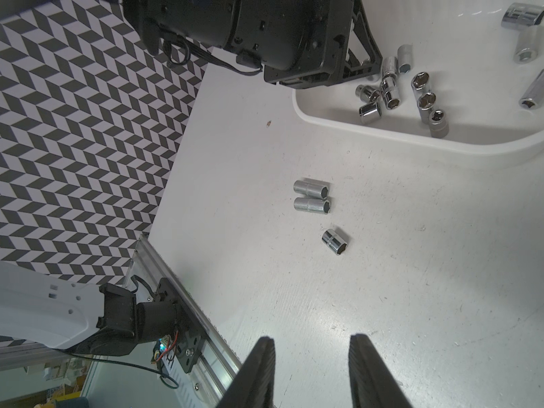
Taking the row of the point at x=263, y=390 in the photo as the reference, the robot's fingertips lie above it.
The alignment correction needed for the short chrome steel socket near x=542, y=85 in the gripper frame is 183 mm to the right and 90 mm up.
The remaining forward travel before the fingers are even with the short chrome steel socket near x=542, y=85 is 132 mm.
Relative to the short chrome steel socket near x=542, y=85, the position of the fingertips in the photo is lower.
